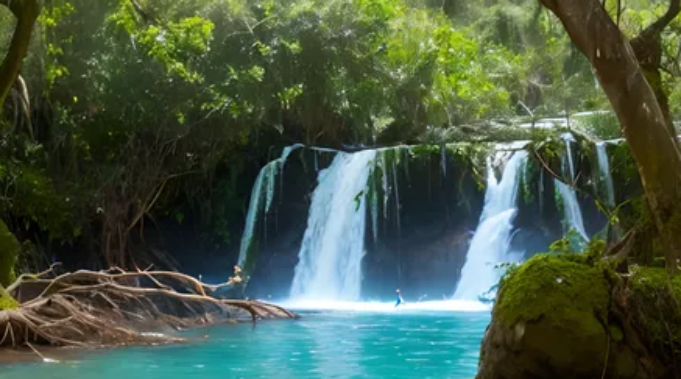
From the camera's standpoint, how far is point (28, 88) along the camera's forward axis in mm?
19829

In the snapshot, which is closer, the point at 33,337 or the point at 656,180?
the point at 656,180

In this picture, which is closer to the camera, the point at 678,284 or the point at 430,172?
the point at 678,284

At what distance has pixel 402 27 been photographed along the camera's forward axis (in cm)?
2282

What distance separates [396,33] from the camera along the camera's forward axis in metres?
22.8

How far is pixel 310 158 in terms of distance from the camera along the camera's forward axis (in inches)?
945

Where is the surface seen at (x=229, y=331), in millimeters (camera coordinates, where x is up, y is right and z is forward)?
(-2286, -1784, 16174)

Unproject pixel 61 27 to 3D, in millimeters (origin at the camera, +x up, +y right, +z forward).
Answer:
(3237, -5583, 20359)

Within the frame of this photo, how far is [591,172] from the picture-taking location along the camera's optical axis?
20856 millimetres

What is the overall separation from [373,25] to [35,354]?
40.6 feet

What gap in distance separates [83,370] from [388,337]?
5121 mm

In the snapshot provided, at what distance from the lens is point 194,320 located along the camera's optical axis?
56.4 ft

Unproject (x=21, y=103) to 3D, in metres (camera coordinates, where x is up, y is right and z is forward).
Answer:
(1.65, -6.17, 19.56)

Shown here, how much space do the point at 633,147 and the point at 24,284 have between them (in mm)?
9898

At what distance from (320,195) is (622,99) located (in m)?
15.1

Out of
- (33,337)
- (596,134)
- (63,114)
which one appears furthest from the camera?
(596,134)

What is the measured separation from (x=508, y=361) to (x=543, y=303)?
660 mm

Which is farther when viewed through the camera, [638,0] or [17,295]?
[638,0]

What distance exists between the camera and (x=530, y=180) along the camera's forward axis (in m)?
21.5

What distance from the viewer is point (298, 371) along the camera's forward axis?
11.2 metres

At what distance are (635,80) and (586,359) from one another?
91.5 inches

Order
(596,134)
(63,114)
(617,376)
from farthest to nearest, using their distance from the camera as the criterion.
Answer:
(596,134)
(63,114)
(617,376)

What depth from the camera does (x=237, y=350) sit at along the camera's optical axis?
531 inches
